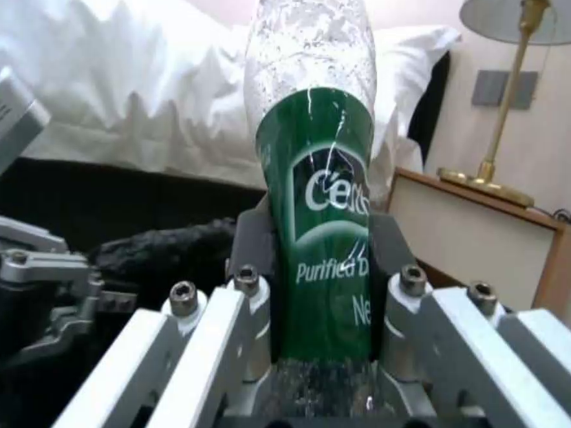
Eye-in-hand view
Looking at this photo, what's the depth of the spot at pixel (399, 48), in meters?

Around 1.155 m.

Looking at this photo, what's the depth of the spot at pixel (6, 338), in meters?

Around 0.140 m.

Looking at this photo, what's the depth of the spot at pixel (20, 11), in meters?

Around 0.373 m.

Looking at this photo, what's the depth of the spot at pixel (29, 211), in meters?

Around 0.473 m.

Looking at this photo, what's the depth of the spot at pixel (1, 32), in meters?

Around 0.364 m.

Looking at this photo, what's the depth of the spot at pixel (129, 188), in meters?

Around 0.552 m.

